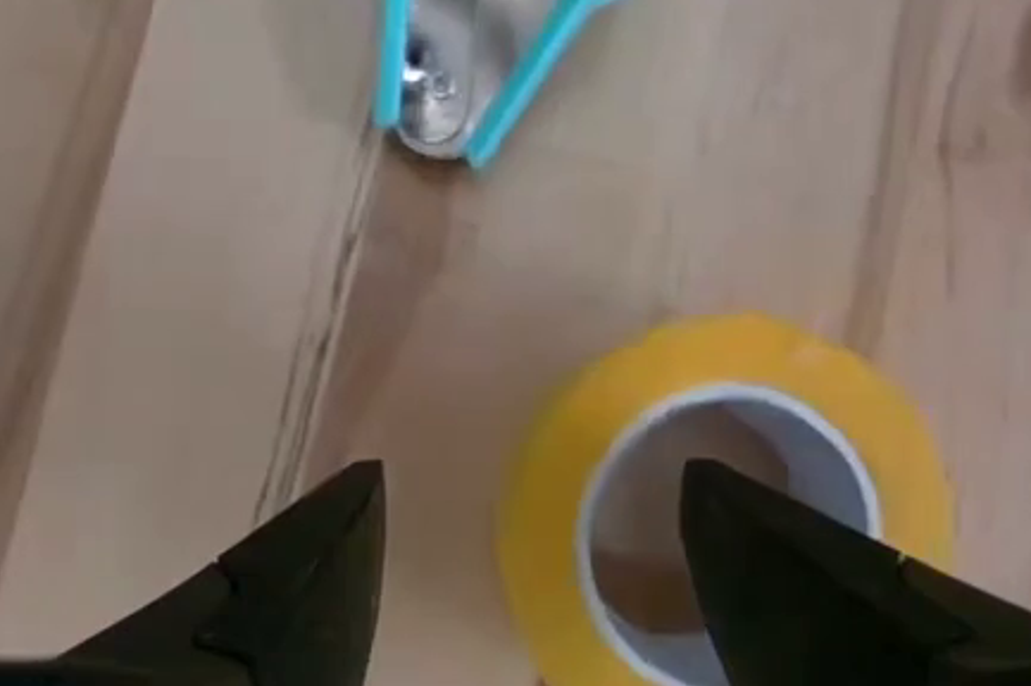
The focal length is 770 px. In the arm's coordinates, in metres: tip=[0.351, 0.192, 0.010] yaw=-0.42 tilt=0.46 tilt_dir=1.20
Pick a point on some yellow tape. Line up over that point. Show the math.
Yellow tape: at (563, 515)
Spot straight below the gripper: (548, 488)
Gap right in the picture ≈ 0.001 m
Gap up in the picture ≈ -0.003 m
Picture right, in the arm's axes = (cos(yaw), sin(yaw)) = (cos(-0.42), sin(-0.42)) = (0.913, -0.408)
Picture up, in the arm's axes = (-sin(yaw), cos(yaw)) = (0.408, 0.913)
Move = gap right × picture right + gap up × picture up = 0.001 × (0.913, -0.408) + (-0.003) × (0.408, 0.913) = (0.000, -0.003) m
Target = tip + move = (0.351, 0.192) + (0.000, -0.003) = (0.351, 0.189) m
Length of the move = √(0.000² + (-0.003)²) = 0.003 m
Lined up before the move (within 0.02 m)? 0.003 < 0.02, so yes
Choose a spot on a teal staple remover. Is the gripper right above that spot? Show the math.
Teal staple remover: at (491, 36)
Spot straight below the gripper: (548, 488)
Gap right in the picture ≈ -0.009 m
Gap up in the picture ≈ 0.074 m
Picture right, in the arm's axes = (cos(yaw), sin(yaw)) = (cos(-0.42), sin(-0.42)) = (0.913, -0.408)
Picture up, in the arm's axes = (-sin(yaw), cos(yaw)) = (0.408, 0.913)
Move = gap right × picture right + gap up × picture up = -0.009 × (0.913, -0.408) + 0.074 × (0.408, 0.913) = (0.022, 0.071) m
Target = tip + move = (0.351, 0.192) + (0.022, 0.071) = (0.373, 0.263) m
Length of the move = √(0.022² + 0.071²) = 0.074 m
Lined up (within 0.02 m)? 0.074 ≥ 0.02, so no
